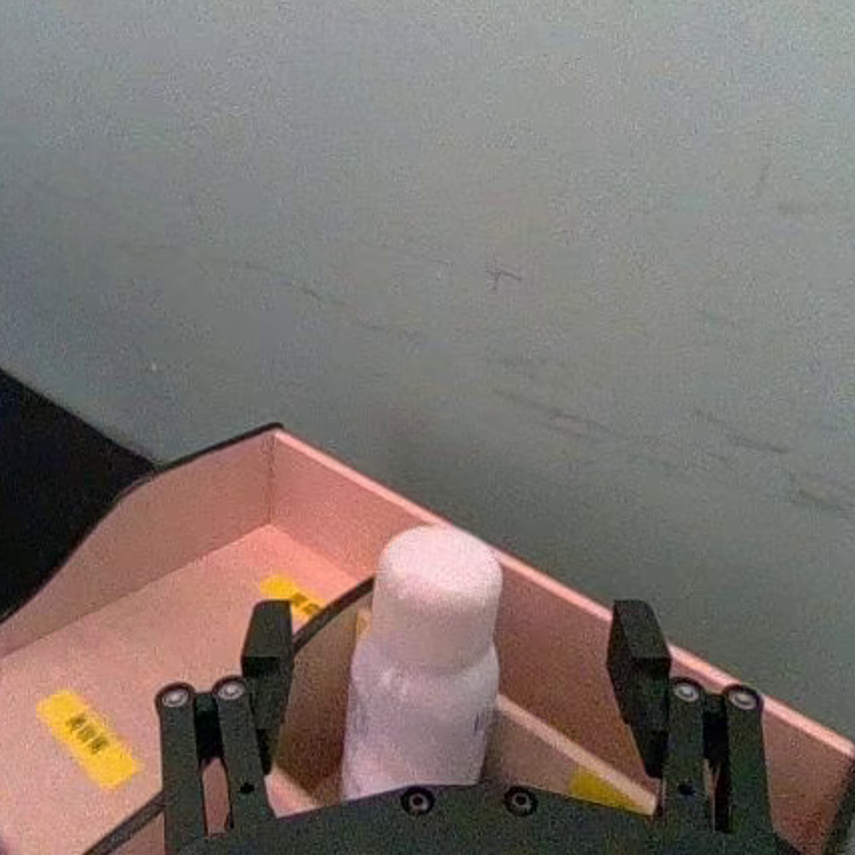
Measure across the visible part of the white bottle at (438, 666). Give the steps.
Physical size ≈ 4.2 cm
Endpoints: (354, 659), (497, 672)
Size in pixels = √((497 - 354)² + (672 - 659)²) = 144 px
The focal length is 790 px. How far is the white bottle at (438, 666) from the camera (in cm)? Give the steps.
Depth = focal length · physical size / size in pixels = 790 · 4.2 / 144 = 23.0 cm
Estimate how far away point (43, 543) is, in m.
0.504
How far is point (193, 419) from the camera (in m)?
0.565
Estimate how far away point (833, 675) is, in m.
0.335
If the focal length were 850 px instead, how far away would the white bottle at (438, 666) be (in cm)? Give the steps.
Depth = focal length · physical size / size in pixels = 850 · 4.2 / 144 = 24.8 cm
